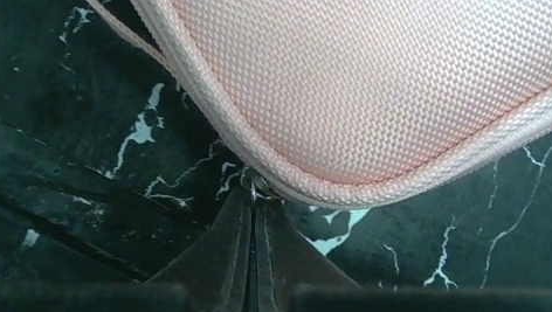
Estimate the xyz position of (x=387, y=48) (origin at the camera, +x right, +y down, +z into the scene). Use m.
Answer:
(0.025, -0.024, 0.112)

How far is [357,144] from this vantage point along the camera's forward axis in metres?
0.12

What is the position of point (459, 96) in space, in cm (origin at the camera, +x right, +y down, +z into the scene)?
(4.1, -1.3, 11.4)

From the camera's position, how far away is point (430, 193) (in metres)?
0.22

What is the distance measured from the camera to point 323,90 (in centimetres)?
11.4

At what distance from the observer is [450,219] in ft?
0.72

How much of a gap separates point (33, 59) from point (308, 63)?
141 millimetres

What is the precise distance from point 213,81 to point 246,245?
0.125 ft

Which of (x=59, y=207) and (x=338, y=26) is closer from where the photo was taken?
(x=338, y=26)

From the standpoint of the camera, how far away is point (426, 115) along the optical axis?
0.11 meters

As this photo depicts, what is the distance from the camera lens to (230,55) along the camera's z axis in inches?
4.51

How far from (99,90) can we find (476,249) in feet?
0.57

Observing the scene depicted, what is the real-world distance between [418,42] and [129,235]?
15.0 centimetres

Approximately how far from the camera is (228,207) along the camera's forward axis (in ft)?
0.41

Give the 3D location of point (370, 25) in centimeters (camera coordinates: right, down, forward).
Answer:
(2.1, -2.9, 11.2)

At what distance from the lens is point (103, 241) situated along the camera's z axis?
0.21 m

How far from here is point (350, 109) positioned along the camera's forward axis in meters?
0.11

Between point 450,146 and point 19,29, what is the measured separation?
17.6cm

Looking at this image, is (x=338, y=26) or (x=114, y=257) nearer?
(x=338, y=26)

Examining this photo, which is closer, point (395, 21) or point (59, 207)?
point (395, 21)

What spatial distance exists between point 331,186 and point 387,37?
36 mm
